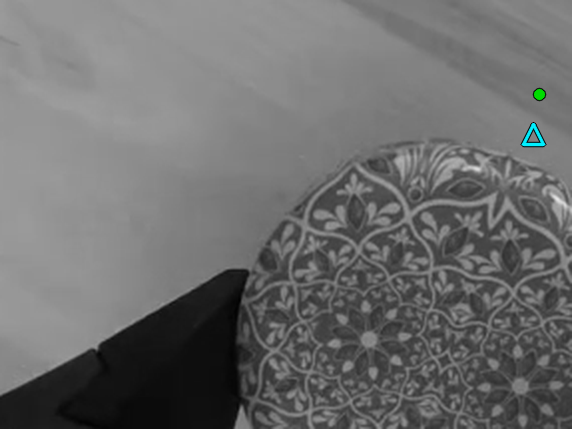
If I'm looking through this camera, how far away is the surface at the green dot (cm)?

approximately 12.5 centimeters

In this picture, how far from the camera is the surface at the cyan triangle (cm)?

approximately 12.6 centimeters

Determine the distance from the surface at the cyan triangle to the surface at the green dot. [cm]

approximately 0.8 centimeters

